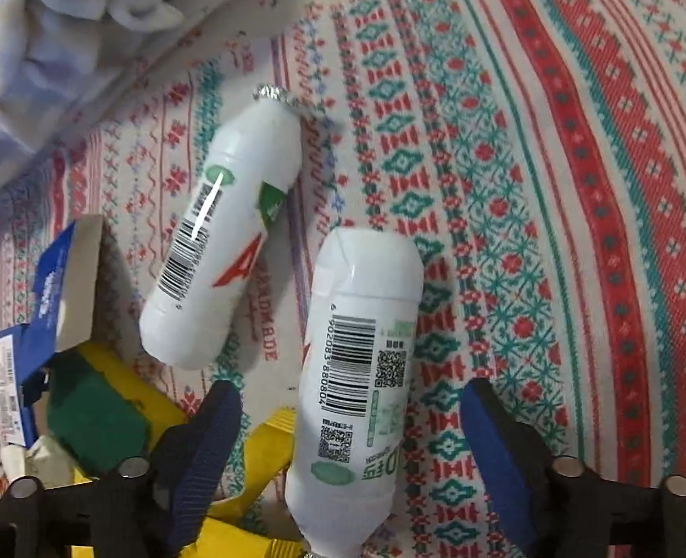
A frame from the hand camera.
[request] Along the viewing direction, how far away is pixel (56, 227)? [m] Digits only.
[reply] 0.242
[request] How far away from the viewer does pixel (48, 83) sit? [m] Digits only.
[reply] 0.181
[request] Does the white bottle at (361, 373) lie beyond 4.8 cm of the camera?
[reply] Yep
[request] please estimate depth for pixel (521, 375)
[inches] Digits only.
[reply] 5.0
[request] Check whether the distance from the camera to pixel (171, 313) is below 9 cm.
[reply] Nope
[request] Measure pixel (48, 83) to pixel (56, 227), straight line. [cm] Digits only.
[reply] 10.6
